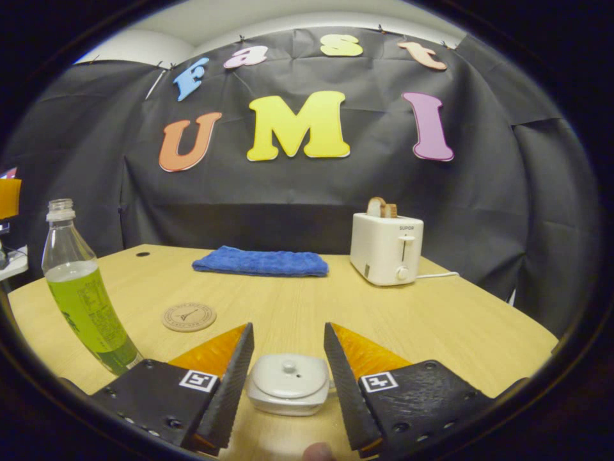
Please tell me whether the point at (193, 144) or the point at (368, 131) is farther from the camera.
The point at (193, 144).

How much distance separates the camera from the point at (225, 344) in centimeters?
9.7cm.

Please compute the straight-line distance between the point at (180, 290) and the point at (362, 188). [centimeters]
58.2cm.

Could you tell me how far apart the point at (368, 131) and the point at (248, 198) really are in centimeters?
48.0cm.

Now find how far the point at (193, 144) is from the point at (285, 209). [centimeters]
51.5cm.

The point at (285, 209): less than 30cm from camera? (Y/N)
N.

